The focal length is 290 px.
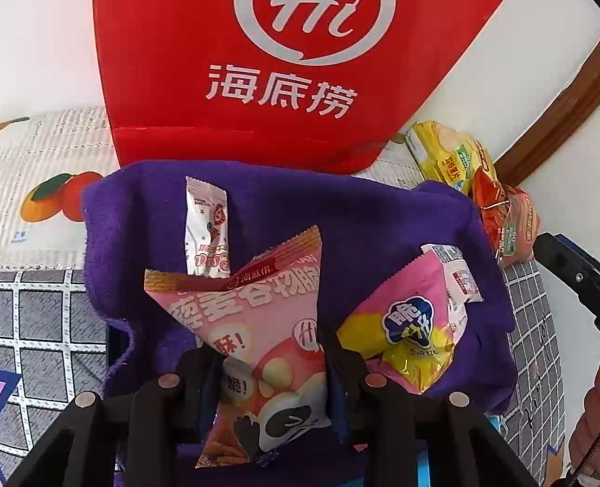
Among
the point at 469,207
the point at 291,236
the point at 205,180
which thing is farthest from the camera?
the point at 469,207

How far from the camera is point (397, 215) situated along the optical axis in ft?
0.82

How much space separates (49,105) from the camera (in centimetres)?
18.6

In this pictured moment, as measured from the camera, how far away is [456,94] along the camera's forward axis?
1.089 ft

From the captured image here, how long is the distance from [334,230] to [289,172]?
60 mm

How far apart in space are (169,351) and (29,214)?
0.16 meters

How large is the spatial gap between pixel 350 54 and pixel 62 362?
10.12 inches

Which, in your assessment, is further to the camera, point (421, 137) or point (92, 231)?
point (421, 137)

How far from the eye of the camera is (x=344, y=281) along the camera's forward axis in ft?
0.71

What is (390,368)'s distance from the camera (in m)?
0.17

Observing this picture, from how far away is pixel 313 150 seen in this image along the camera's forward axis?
21.9cm

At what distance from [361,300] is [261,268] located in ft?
0.43

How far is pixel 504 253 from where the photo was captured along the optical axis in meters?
0.28

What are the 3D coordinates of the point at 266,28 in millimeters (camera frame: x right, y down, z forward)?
(-14, -113, 118)

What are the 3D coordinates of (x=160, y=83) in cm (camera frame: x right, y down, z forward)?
(-7.9, -9.6, 13.4)

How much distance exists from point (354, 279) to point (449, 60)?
0.18 meters

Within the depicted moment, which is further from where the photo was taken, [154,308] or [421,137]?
[421,137]

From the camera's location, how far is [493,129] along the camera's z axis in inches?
16.43

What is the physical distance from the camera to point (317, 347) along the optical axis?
9.5 cm

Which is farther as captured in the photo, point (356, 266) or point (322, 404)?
point (356, 266)

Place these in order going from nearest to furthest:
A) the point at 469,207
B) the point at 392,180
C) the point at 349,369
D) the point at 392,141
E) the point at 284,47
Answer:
the point at 349,369 < the point at 284,47 < the point at 469,207 < the point at 392,180 < the point at 392,141

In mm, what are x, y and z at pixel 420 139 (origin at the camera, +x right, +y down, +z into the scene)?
(156, -133, 325)

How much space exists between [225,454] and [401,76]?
0.755 feet
